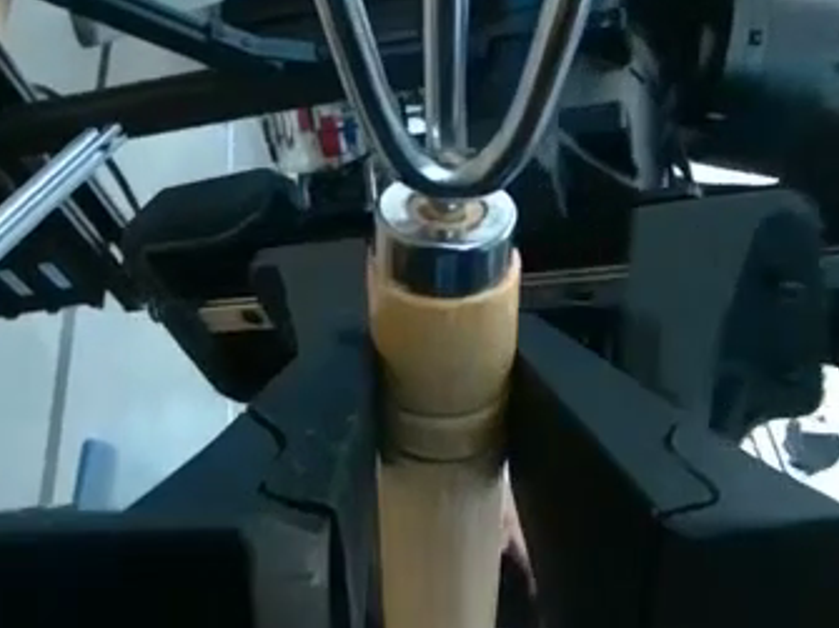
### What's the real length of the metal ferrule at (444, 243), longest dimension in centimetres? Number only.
1.5

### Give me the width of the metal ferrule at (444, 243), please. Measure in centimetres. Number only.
1.0

